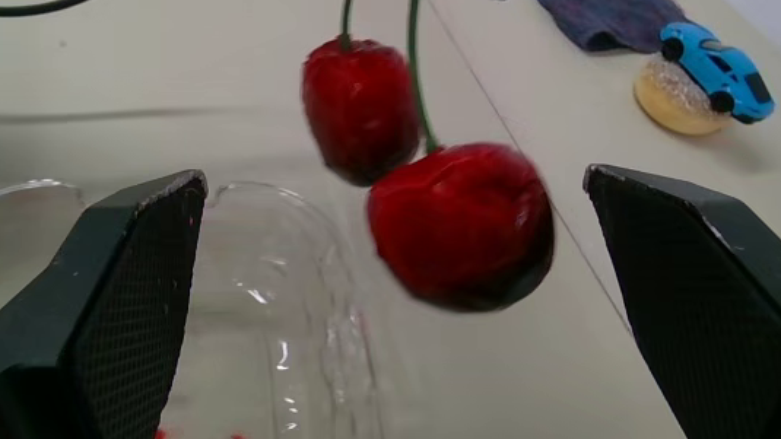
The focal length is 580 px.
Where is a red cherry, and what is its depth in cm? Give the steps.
Position in the image: (462, 229)
Edges: (391, 268), (545, 191)
Apparent size = sqrt((545 - 391)**2 + (268 - 191)**2) = 172 px
True size ~ 2.6 cm
Depth = focal length * true size / apparent size = 580 * 2.6 / 172 = 8.8 cm
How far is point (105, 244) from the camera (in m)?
0.07
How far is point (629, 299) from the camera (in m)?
0.09
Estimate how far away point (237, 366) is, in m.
0.25
